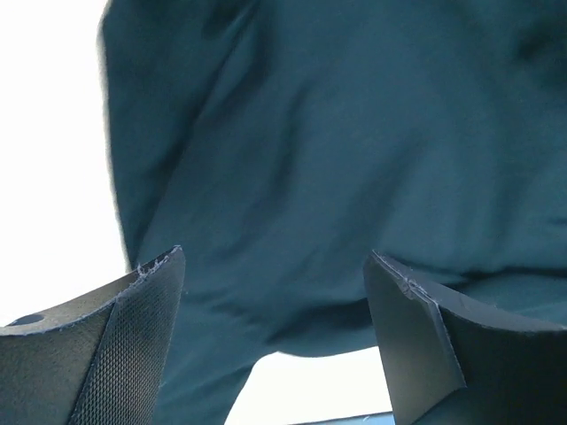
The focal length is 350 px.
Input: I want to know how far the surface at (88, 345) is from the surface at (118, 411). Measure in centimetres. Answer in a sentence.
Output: I'd say 2.7 centimetres.
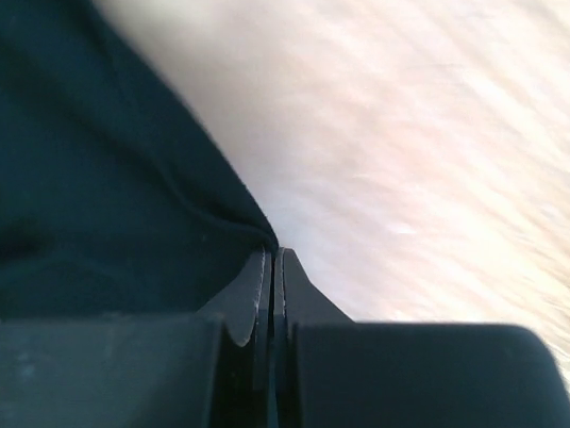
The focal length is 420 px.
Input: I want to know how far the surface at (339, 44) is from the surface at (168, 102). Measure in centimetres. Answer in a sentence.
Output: I'd say 8.5 centimetres.
